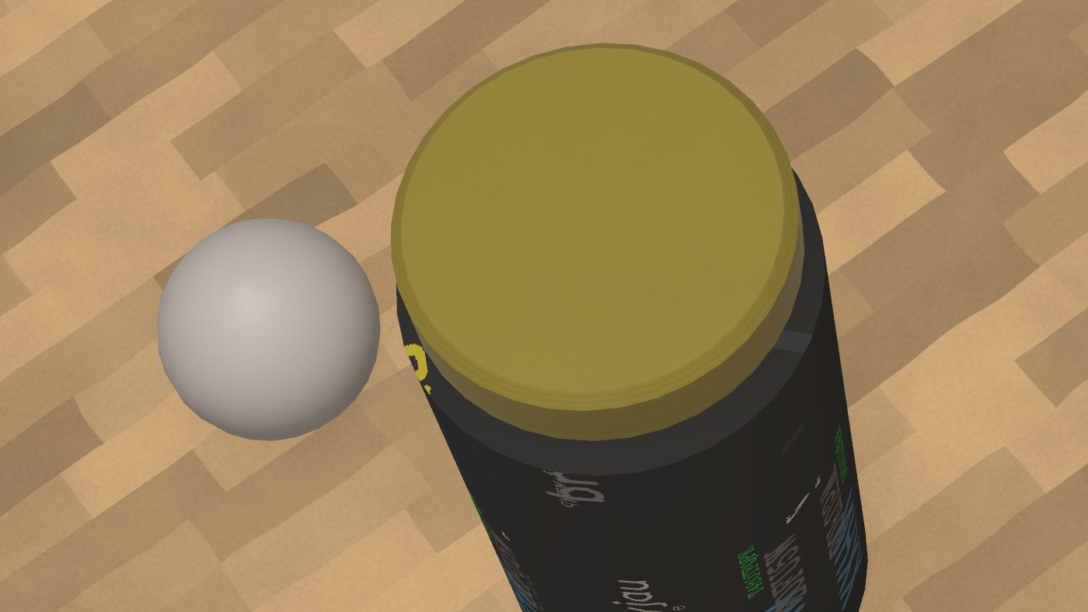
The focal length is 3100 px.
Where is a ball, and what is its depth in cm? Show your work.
Pixel: (268, 328)
Edges: (174, 388), (362, 269)
Apparent size = √((362 − 174)² + (388 − 269)²) = 222 px
Real size ≈ 4.2 cm
Depth = focal length × real size ÷ apparent size = 3100 × 4.2 ÷ 222 = 58.6 cm
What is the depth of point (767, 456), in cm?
47.2
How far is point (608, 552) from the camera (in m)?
0.48
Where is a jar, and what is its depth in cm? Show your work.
Pixel: (632, 339)
Edges: (415, 372), (832, 311)
Apparent size = √((832 − 415)² + (372 − 311)²) = 421 px
Real size ≈ 6.4 cm
Depth = focal length × real size ÷ apparent size = 3100 × 6.4 ÷ 421 = 47.1 cm
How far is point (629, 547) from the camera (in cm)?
48.2
